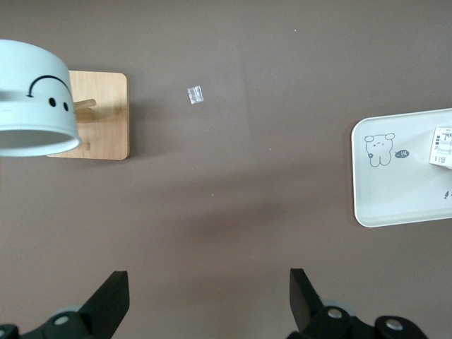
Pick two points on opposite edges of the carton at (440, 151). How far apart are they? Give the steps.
Real size ≈ 7.3 cm
Edge pixels: (440, 127), (440, 165)
Size in the image = 165 − 127 = 38 px
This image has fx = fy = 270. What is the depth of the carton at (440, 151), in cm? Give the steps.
Distance = focal length × real size ÷ size in the image = 270 × 7.3 ÷ 38 = 51.9 cm
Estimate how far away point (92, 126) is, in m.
0.51
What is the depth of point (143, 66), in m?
0.50
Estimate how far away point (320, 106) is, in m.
0.52
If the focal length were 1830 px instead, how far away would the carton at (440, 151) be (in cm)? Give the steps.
Distance = focal length × real size ÷ size in the image = 1830 × 7.3 ÷ 38 = 351.6 cm
